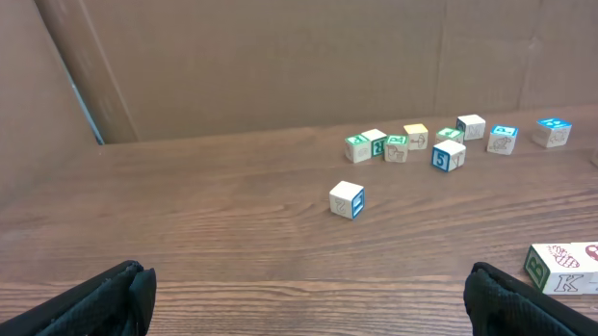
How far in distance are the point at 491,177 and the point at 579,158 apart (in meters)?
0.13

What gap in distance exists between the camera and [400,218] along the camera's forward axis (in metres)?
0.36

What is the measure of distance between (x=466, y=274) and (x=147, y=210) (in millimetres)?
400

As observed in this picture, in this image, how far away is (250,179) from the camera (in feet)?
1.55

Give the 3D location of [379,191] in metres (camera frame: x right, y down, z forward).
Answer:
(0.105, 0.030, 0.406)

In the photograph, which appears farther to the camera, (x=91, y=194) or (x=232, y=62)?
(x=232, y=62)

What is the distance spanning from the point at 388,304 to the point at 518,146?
13.53 inches

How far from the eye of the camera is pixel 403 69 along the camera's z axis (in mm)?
555

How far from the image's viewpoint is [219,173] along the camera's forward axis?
50.5 cm

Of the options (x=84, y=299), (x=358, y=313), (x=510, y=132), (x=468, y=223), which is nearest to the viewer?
(x=84, y=299)

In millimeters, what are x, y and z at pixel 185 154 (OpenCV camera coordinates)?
(-214, -25, 587)

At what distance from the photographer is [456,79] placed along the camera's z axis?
55.1cm

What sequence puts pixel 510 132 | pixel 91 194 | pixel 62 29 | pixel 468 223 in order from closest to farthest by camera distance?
pixel 468 223 < pixel 510 132 < pixel 91 194 < pixel 62 29

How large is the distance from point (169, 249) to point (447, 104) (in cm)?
52.1

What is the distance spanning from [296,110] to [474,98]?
1.082ft

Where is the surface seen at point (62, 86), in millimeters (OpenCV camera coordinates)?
(-501, -173, 655)

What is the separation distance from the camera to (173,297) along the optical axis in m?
0.30

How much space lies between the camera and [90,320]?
7.4cm

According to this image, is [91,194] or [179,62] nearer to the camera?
[91,194]

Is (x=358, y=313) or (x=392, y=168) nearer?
(x=358, y=313)

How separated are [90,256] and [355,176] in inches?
13.81

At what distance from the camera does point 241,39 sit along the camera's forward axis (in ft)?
1.86

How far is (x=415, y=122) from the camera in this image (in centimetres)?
57.4
